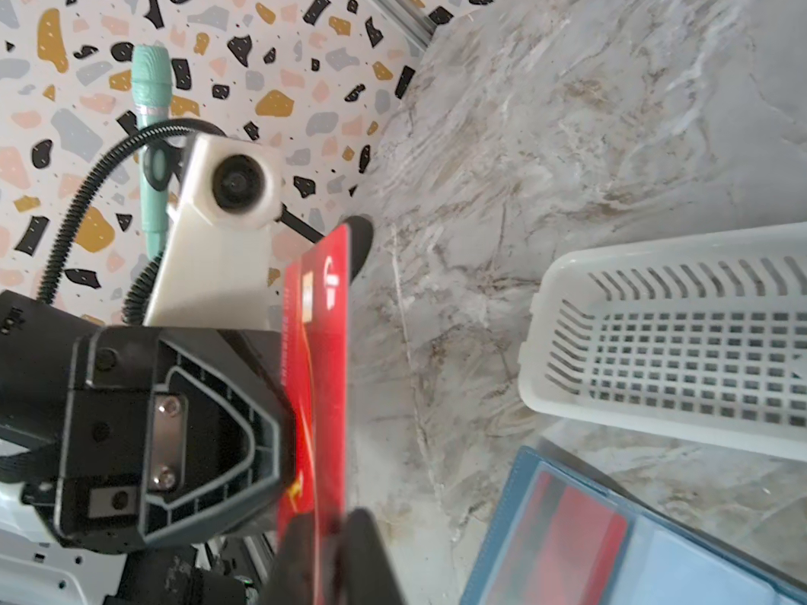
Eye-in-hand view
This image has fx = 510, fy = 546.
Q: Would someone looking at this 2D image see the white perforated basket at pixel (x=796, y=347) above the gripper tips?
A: yes
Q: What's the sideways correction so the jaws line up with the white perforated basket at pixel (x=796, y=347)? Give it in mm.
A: right 243
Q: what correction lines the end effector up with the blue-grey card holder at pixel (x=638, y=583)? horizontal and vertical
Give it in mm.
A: right 160 / down 174
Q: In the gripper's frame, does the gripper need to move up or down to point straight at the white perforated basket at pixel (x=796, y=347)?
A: down
